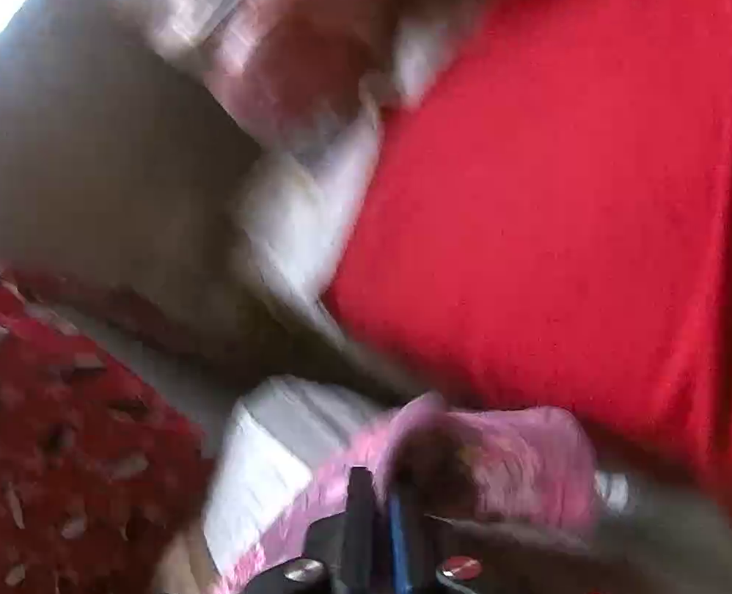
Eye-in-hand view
Could you estimate how far the point at column 593, row 149 is from the camera?
15.8 cm
Depth reading at the point at column 603, row 386?
14.0 cm
What's the camera's distance to the point at column 46, row 132?
44.4 cm
Can you estimate how far the point at column 603, row 386 is from the point at column 17, row 401?
41.0 cm
Check whether the distance from the camera to the point at column 171, row 156 exceeds 32 cm. Write 1 for yes and 0 for no.
1
Would you say the point at column 17, row 401 lies more than 10 cm from where the camera is? Write 1 for yes and 0 for no.
1
Can you measure the point at column 122, row 494 to the point at column 46, row 132?
44.9 cm
